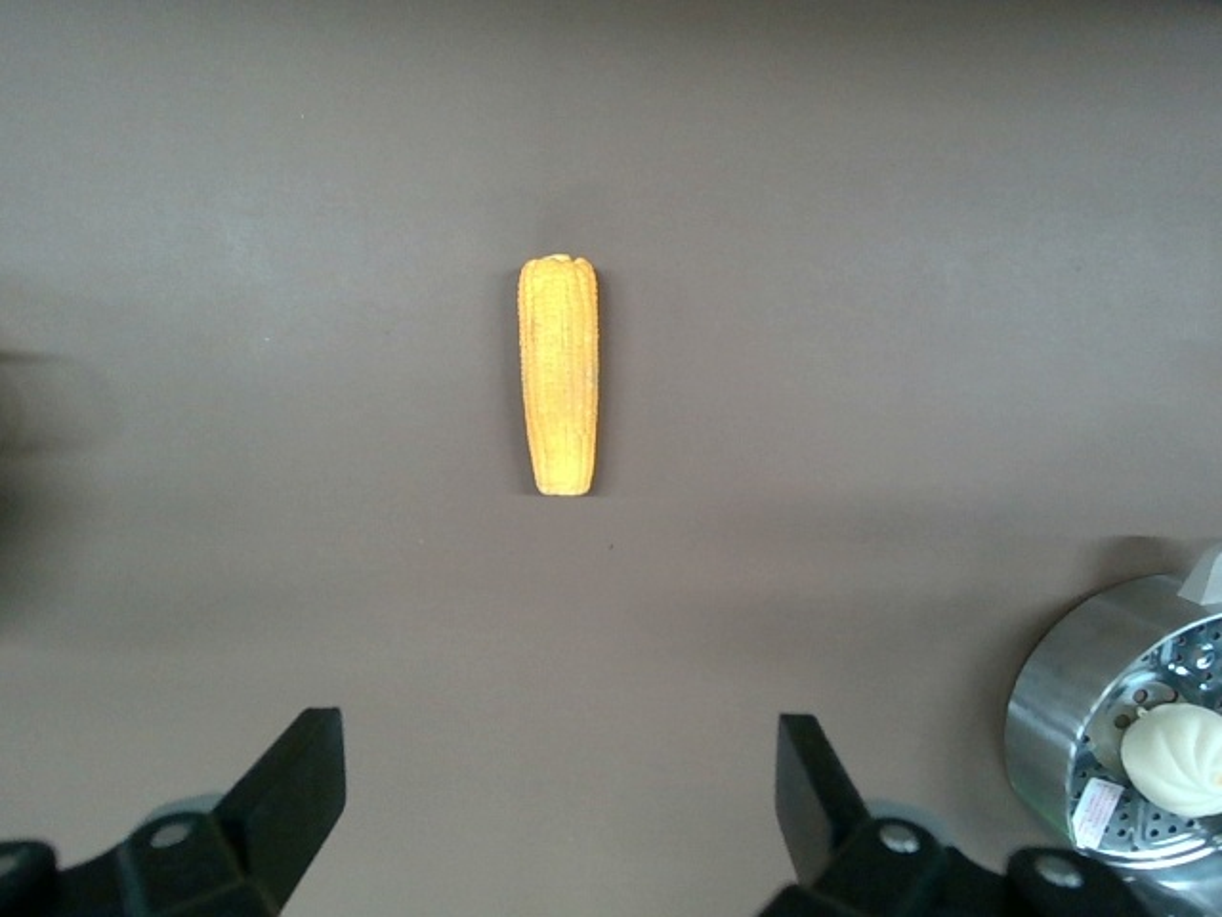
**Question:** Edge to edge, how wide is the corn?
[A] 1.9 in
[B] 2.6 in
**Answer:** A

**Question:** What is the distance between the corn at (x=558, y=287) and the perforated steel steamer pot at (x=1138, y=644), measured point to point?
[A] 8.3 in
[B] 25.7 in
[C] 12.1 in
[D] 17.6 in
**Answer:** D

**Question:** How far does the corn extend at its longest?
[A] 10.2 in
[B] 6.0 in
**Answer:** B

**Question:** Could you estimate how far the perforated steel steamer pot is from the camera?
[A] 55.7 in
[B] 11.2 in
[C] 19.1 in
[D] 32.6 in
**Answer:** C

